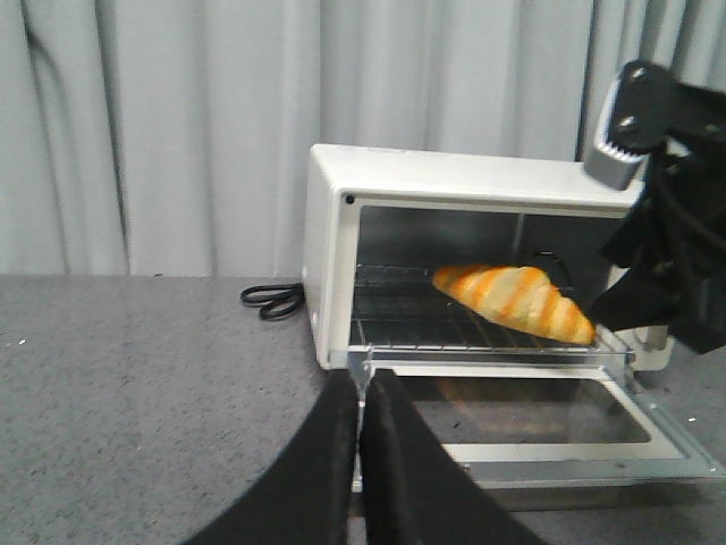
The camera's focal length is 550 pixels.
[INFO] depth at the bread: 0.513 m
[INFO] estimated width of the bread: 0.060 m
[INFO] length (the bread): 0.144 m
